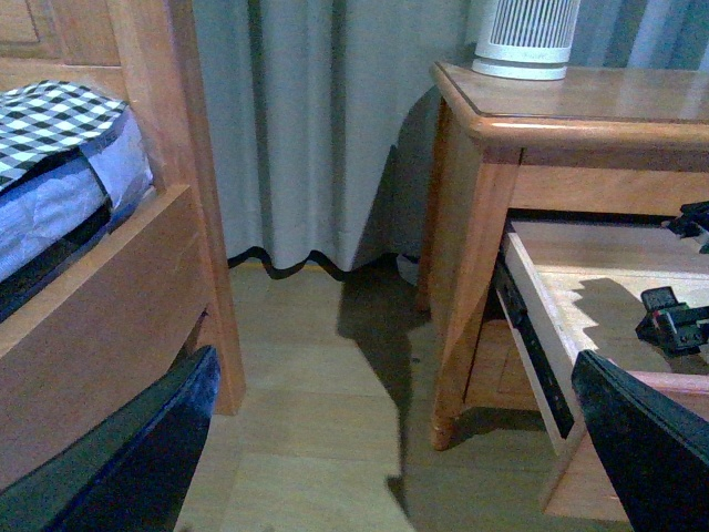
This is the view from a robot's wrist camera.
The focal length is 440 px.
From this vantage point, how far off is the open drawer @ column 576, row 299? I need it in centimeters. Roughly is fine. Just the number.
38

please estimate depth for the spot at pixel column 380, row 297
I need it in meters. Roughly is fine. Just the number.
1.02

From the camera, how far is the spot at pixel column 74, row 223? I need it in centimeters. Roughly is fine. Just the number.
35

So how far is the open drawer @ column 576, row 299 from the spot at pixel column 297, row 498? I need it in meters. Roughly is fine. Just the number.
0.44

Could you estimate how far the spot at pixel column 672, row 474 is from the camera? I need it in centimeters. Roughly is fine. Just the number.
7

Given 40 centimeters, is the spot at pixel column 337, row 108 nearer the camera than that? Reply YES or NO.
NO

